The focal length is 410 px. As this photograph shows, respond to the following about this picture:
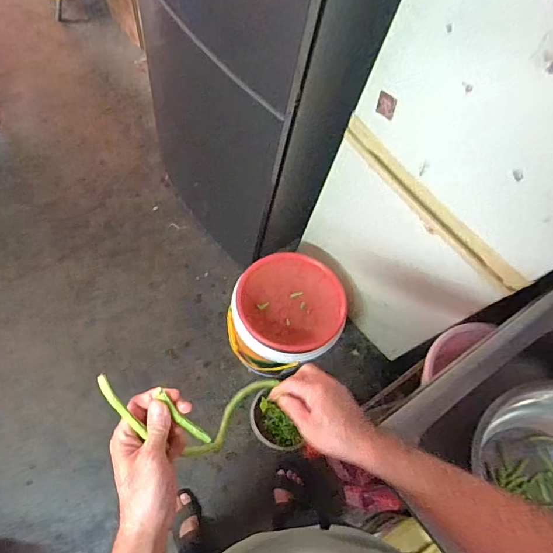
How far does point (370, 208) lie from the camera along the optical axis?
117.4 centimetres

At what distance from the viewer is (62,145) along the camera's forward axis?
5.942 feet

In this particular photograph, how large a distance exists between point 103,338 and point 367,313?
94.3 cm

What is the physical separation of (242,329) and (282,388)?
688 mm

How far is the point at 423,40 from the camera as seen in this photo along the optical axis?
835 millimetres

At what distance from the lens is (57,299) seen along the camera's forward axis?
1488 millimetres

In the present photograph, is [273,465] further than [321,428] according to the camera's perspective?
Yes

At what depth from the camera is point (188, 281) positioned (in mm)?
1631

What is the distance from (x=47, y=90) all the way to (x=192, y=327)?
4.564 ft

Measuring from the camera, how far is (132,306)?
153.3 cm

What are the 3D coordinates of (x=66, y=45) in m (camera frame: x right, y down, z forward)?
(-1.093, -1.159, 2.145)

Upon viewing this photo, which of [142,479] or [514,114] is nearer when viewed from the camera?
[142,479]

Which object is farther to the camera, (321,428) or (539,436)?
(539,436)

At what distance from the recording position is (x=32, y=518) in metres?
1.143

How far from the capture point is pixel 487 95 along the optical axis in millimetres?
793

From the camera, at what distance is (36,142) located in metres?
1.808

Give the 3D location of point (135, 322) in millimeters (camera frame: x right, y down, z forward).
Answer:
(-548, 180, 1507)

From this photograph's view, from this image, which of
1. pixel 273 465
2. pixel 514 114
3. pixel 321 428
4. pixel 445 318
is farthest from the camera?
pixel 273 465

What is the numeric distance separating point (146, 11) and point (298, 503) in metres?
1.624

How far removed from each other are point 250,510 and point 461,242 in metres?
1.025

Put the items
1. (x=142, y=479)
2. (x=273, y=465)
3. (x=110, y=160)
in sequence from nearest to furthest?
1. (x=142, y=479)
2. (x=273, y=465)
3. (x=110, y=160)

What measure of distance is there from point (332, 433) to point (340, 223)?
2.971 ft

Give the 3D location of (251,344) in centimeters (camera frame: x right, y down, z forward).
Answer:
(-8.3, 21.1, 122.0)
